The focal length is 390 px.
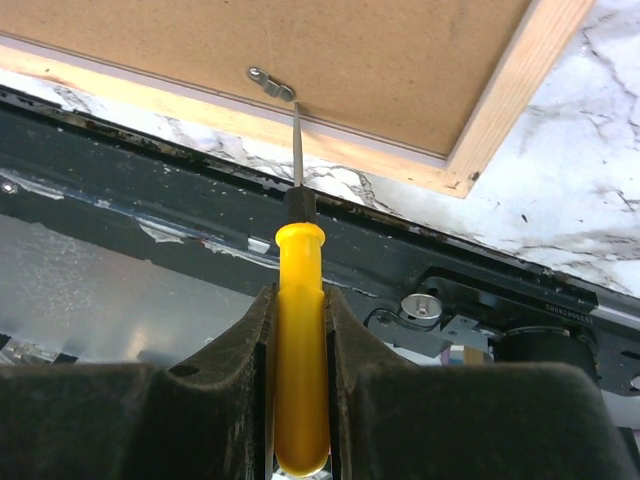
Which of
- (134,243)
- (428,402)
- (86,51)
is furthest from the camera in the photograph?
(134,243)

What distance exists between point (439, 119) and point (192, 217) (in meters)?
0.19

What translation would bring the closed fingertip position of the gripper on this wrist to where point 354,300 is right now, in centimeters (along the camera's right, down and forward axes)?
(3.0, 2.6, 16.0)

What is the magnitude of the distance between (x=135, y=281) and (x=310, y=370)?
0.32m

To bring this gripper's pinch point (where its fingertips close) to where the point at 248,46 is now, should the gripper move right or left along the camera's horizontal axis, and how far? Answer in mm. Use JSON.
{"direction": "left", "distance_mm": 26}

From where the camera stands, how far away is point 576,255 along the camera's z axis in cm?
22.5

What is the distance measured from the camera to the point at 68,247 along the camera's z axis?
36.1 centimetres

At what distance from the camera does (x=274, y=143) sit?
0.20 meters

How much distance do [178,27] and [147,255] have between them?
218 mm

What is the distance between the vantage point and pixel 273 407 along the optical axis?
97 millimetres

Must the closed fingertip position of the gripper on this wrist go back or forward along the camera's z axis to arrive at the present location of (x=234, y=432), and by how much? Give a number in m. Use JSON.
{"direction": "back", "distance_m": 0.093}

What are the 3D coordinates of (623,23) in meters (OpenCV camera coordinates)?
(0.108, -0.079, 0.140)

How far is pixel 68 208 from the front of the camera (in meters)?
0.31

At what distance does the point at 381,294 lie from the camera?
0.975ft

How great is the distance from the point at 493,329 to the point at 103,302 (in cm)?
40.4

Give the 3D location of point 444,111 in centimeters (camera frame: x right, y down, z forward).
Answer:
(5.1, -5.6, 16.5)

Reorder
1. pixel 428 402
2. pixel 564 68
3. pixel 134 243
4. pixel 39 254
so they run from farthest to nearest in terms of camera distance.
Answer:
pixel 39 254 > pixel 134 243 > pixel 564 68 > pixel 428 402

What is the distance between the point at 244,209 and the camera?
26.5cm

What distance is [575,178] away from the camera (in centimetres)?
18.9

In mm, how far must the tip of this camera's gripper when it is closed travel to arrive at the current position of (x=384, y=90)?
91

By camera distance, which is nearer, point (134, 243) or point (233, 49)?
point (233, 49)

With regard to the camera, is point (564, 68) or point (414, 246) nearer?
point (564, 68)

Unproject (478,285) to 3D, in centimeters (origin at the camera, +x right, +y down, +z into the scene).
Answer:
(10.5, 2.9, 26.4)

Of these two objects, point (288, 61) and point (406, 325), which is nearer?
point (288, 61)

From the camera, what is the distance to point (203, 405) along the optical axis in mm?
46

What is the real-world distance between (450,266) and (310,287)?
0.516ft
